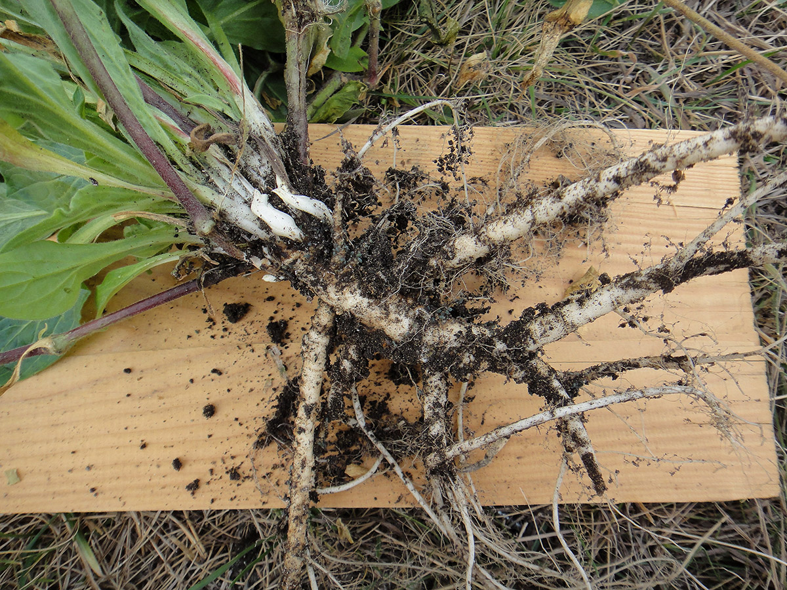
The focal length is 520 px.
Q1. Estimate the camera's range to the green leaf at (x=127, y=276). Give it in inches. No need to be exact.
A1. The green leaf at (x=127, y=276) sits about 8 in away.

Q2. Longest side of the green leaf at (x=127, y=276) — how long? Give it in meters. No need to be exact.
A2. Probably 0.04 m.

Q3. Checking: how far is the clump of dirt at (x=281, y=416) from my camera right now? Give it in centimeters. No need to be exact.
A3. 22 cm, roughly.

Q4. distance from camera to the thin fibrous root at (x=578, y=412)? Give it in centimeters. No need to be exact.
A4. Approximately 18 cm.

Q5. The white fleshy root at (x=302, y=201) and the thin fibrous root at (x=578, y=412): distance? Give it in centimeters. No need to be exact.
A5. roughly 12 cm

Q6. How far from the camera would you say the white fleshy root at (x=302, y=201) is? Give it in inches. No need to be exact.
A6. About 8 in.

